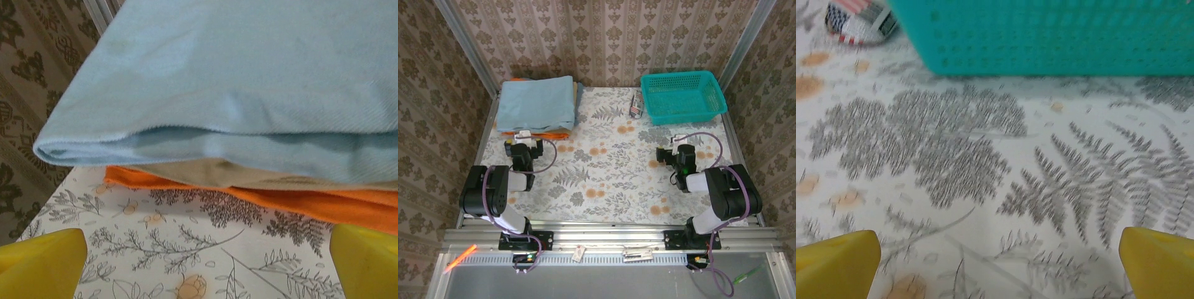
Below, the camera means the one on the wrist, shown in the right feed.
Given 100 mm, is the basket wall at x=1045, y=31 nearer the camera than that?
nope
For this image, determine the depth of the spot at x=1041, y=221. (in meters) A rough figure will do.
The depth is 0.14 m.
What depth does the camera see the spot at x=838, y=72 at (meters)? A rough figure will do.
The spot at x=838, y=72 sits about 0.21 m away.
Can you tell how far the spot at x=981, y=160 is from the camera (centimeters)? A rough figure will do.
About 16 cm.
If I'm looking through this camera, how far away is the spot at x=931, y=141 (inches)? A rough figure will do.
It's 7 in away.
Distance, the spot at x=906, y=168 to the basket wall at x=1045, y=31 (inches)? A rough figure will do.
Just about 5 in.
